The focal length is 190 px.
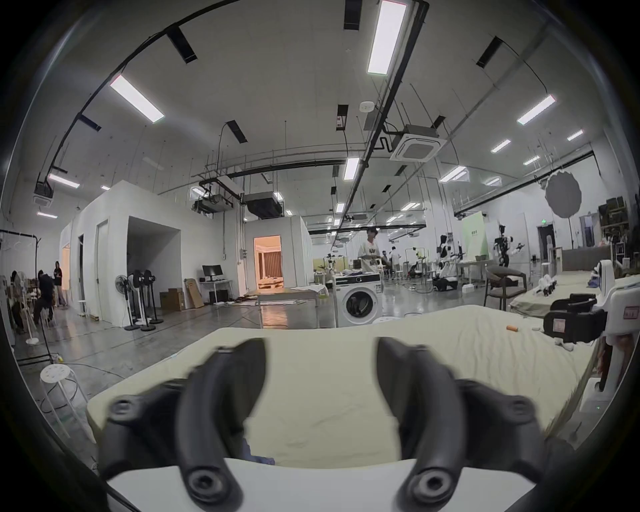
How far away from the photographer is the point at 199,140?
4623 millimetres

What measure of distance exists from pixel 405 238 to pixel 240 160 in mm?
8259

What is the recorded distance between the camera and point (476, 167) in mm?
6764

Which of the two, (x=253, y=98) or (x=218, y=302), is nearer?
(x=253, y=98)

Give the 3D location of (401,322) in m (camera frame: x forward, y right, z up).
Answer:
(1.143, 0.539, -0.447)

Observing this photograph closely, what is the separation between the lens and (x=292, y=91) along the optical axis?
3.543 metres

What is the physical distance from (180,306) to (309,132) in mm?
6645

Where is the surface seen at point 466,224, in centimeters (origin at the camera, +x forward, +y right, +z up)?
(485.6, 468.3, 103.3)

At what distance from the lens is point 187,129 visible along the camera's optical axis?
3.925 metres

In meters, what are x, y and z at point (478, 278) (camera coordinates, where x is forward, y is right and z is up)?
(4.737, 5.137, -0.716)

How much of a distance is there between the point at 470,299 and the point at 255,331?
417.6cm

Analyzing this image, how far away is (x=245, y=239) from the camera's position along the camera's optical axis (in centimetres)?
721.3

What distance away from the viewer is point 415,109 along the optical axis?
4047mm

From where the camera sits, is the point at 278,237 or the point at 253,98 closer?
the point at 253,98

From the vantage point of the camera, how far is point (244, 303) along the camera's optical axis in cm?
572.8

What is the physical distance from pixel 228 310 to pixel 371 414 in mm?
5106

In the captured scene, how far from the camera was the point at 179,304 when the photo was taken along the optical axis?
4208 mm

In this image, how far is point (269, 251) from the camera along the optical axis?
24.693 feet

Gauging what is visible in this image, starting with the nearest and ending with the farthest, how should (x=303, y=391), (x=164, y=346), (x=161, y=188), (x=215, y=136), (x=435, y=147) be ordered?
(x=303, y=391) → (x=164, y=346) → (x=435, y=147) → (x=215, y=136) → (x=161, y=188)

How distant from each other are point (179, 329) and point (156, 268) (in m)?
3.211

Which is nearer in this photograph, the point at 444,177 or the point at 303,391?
the point at 303,391

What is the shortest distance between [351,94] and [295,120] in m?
1.848

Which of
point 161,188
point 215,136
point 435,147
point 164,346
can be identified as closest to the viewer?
point 164,346
